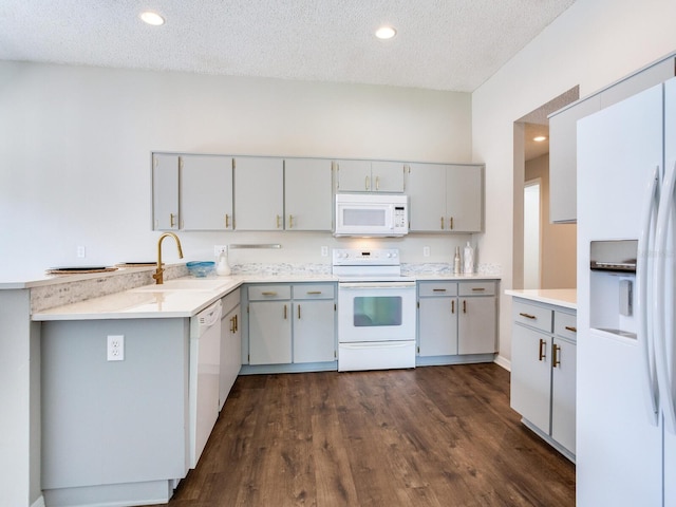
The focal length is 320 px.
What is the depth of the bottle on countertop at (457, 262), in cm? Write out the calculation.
Edge pixels: (457, 246), (457, 274)
Physical size ≈ 32.2 cm
Size in pixels = 274 − 246 = 28 px
Distance from the camera = focal length × physical size / size in pixels = 320 × 32.2 / 28 = 368.0 cm
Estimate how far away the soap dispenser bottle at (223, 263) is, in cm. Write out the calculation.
Edge pixels: (221, 247), (226, 276)
Physical size ≈ 29.5 cm
Size in pixels = √((226 − 221)² + (276 − 247)²) = 29 px
Distance from the camera = focal length × physical size / size in pixels = 320 × 29.5 / 29 = 325.5 cm
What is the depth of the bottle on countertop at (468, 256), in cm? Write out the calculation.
Edge pixels: (468, 241), (468, 275)
Physical size ≈ 37.6 cm
Size in pixels = 275 − 241 = 34 px
Distance from the camera = focal length × physical size / size in pixels = 320 × 37.6 / 34 = 353.9 cm
